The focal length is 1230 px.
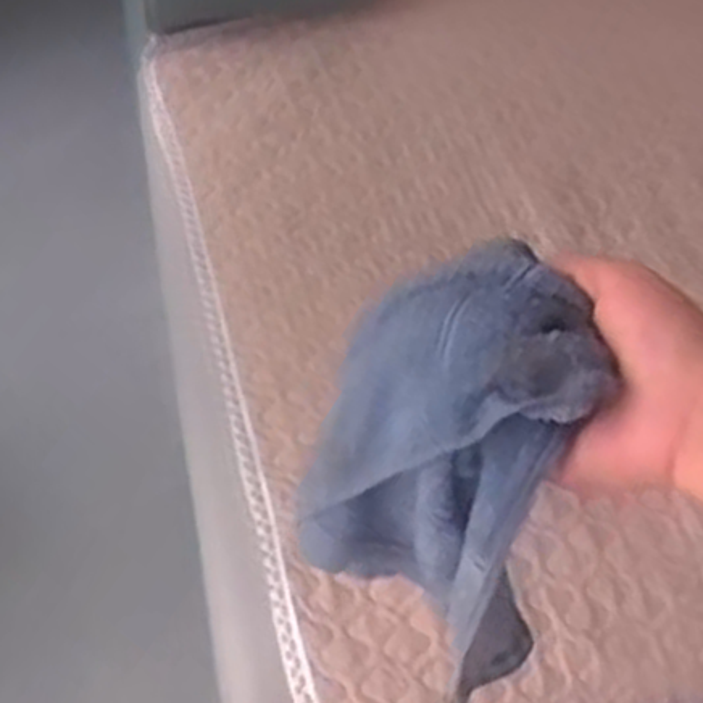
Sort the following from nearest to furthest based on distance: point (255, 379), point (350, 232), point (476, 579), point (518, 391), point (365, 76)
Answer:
1. point (518, 391)
2. point (476, 579)
3. point (255, 379)
4. point (350, 232)
5. point (365, 76)

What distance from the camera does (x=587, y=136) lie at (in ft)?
4.22

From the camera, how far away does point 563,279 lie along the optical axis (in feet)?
1.68

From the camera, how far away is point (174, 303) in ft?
3.81

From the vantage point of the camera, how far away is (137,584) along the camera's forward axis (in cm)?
141.6

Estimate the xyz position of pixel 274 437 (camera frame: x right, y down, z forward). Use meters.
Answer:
(-0.065, 0.073, 1.040)

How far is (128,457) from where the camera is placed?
148.6 cm

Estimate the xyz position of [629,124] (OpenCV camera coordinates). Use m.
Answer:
(0.284, -0.233, 1.292)

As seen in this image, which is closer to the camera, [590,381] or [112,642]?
[590,381]

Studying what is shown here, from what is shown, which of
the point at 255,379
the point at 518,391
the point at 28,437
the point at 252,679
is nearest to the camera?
the point at 518,391

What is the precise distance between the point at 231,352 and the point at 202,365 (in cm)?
3.3

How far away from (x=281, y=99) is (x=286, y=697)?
0.63 m

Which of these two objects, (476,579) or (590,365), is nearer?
(590,365)

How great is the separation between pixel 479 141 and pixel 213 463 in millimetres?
446

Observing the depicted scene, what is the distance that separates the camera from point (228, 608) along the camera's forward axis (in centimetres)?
99.5

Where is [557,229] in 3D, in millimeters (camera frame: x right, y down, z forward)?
(195, -117, 1199)

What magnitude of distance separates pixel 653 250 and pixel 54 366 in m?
0.74

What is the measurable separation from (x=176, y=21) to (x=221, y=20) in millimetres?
52

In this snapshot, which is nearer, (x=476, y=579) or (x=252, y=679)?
(x=476, y=579)

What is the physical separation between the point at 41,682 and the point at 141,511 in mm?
226

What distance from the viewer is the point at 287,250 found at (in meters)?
1.15

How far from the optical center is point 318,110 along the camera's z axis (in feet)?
4.15

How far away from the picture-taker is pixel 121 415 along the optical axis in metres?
1.50
